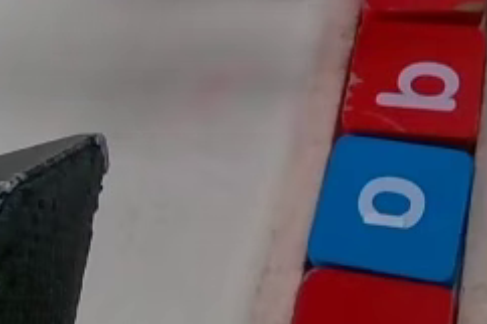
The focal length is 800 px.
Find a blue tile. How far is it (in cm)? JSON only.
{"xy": [395, 196], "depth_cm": 17.0}
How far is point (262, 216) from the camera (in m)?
0.180
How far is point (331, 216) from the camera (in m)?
0.169
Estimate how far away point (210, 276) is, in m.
0.173
